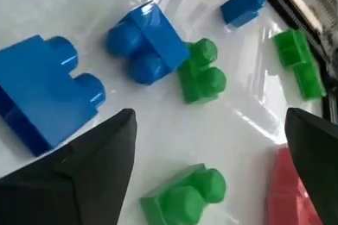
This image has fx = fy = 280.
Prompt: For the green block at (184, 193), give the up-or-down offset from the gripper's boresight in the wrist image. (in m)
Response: 0.098 down

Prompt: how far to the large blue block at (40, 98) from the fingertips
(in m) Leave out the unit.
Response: 0.110

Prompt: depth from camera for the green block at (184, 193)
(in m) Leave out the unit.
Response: 0.208

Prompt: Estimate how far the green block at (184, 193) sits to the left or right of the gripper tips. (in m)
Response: 0.007 to the left

